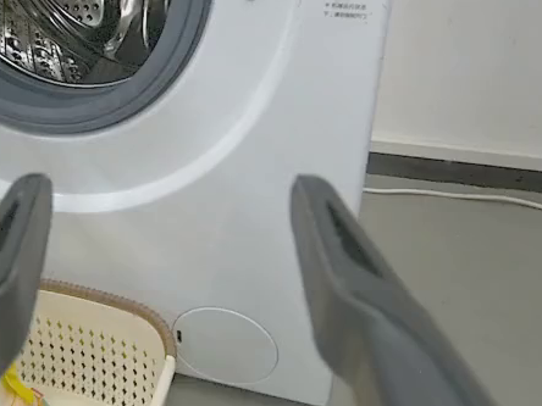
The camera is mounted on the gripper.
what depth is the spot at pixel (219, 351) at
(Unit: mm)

650

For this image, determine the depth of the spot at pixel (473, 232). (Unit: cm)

100

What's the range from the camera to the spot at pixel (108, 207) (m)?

0.57

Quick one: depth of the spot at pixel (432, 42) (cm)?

97

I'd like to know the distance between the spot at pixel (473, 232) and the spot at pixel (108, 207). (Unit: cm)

64

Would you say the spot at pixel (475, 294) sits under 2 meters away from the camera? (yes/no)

Yes.

